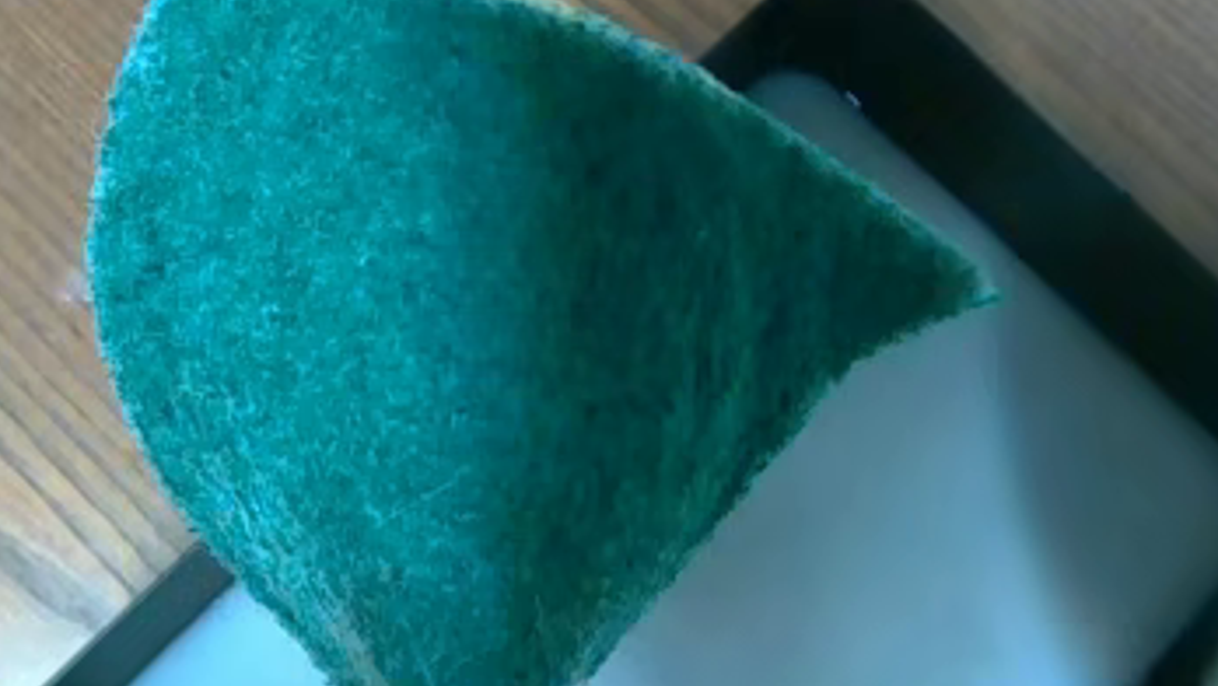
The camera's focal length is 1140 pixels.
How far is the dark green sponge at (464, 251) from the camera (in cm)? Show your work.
True span ≈ 5.0 cm
Edges: (205, 537), (652, 46)
Apparent span = √((652 - 205)² + (537 - 46)²) = 664 px
Depth = focal length · true span / apparent span = 1140 · 5.0 / 664 = 8.6 cm
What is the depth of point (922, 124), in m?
0.285
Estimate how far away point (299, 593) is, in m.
0.083
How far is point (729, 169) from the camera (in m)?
0.084
